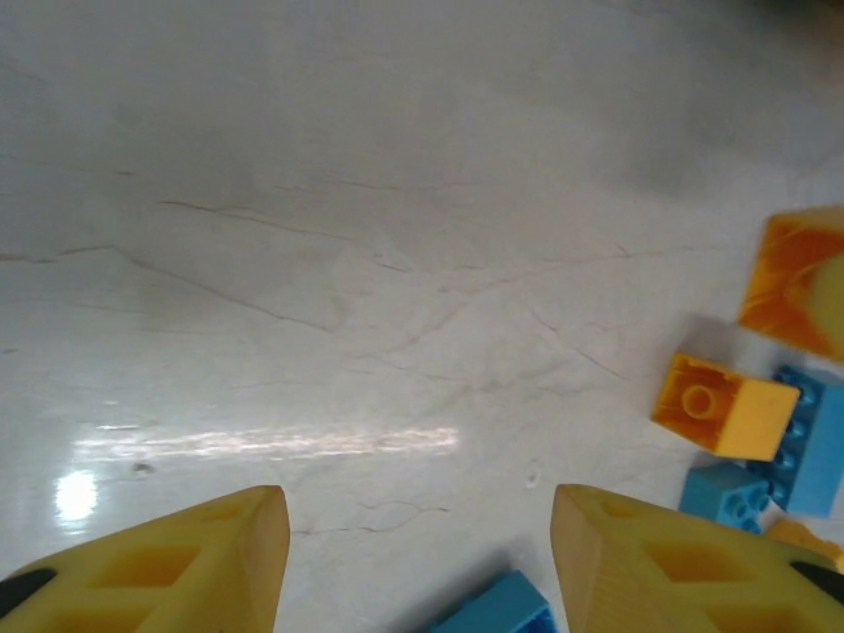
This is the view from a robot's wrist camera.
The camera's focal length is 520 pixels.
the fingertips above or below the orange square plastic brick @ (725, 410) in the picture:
below
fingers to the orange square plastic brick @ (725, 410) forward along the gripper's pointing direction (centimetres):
9.1
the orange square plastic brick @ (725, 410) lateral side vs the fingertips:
right
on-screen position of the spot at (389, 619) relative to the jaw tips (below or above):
below
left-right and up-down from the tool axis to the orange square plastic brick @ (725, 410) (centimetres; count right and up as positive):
[11.7, -4.5]
